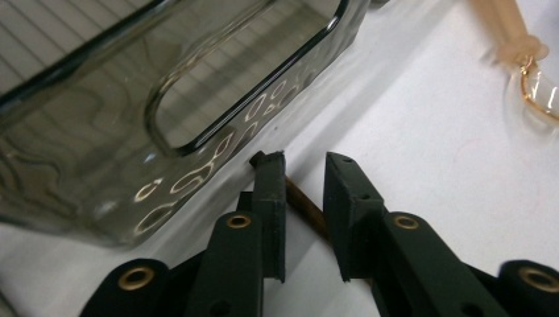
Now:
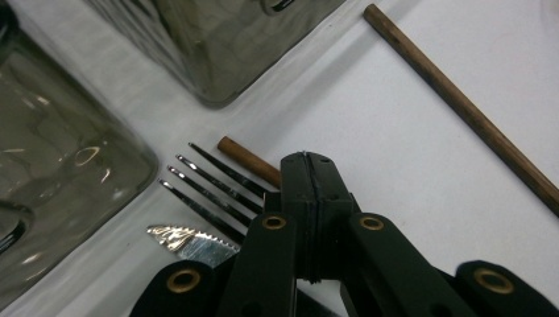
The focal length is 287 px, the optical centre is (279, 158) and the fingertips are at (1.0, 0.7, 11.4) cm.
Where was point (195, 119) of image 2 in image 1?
[97, 264]
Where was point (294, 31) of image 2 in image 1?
[228, 148]
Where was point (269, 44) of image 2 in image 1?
[189, 171]
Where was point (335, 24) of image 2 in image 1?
[282, 126]
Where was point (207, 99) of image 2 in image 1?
[109, 245]
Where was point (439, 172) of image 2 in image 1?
out of view
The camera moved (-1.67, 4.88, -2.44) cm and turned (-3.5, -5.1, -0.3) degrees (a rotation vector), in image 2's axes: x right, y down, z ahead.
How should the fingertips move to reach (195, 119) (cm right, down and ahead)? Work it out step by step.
In image 1: (97, 264)
Lens distortion: small
With the camera's turn undone = (97, 264) rotated by (3.5, 5.1, 0.3) degrees = (134, 239)
Parallax in y = 239 − 119 = 120 px
Pixels from centre = 239 − 158 = 81 px
Depth = (focal length × move down − pixels from centre × move ahead) / parallax = (287 × 4.88 − 81 × (-2.44)) / 120 = (1400.56 − (-197.64)) / 120 = 1598.2 / 120 = 13.3 cm
Right of the camera = (x − centre x) × depth / focal length = (195 − 279) × 13.3 / 287 = -3.9 cm
Down from the camera = (y − centre y) × depth / focal length = (119 − 158) × 13.3 / 287 = -1.8 cm
Offset = (right, down, depth) − fingertips = (-3.9, -1.8, 13.3) − (1.0, 0.7, 11.4) = (-4.9, -2.5, 1.9) cm
Would the fingertips close on that exact spot? no
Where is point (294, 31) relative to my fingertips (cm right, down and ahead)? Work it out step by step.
In image 1: (228, 148)
Lens distortion: small
With the camera's turn undone = (228, 148) rotated by (3.5, 5.1, 0.3) degrees = (254, 130)
Parallax in y = 130 − 31 = 99 px
Pixels from centre = 130 − 158 = -28 px
Depth = (focal length × move down − pixels from centre × move ahead) / parallax = (287 × 4.88 − (-28) × (-2.44)) / 99 = (1400.56 − 68.32) / 99 = 1332.24 / 99 = 13.5 cm
Right of the camera = (x − centre x) × depth / focal length = (294 − 279) × 13.5 / 287 = 0.7 cm
Down from the camera = (y − centre y) × depth / focal length = (31 − 158) × 13.5 / 287 = -6.0 cm
Offset = (right, down, depth) − fingertips = (0.7, -6.0, 13.5) − (1.0, 0.7, 11.4) = (-0.3, -6.7, 2.1) cm
Would the fingertips close on that exact spot? no
